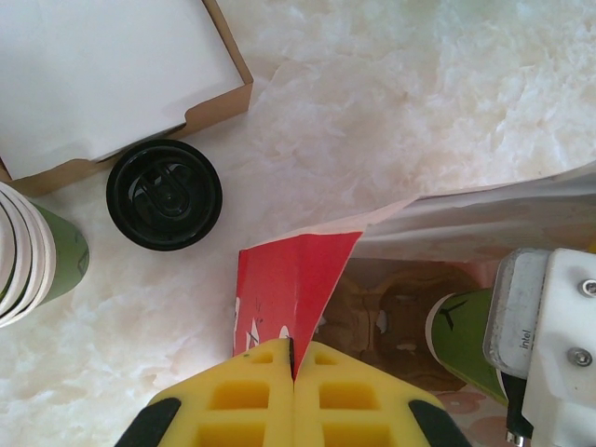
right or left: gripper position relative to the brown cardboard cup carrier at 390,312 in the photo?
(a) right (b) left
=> b
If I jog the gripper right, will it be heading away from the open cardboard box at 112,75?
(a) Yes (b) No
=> a
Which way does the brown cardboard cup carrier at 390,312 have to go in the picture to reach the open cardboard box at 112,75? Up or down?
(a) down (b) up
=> b
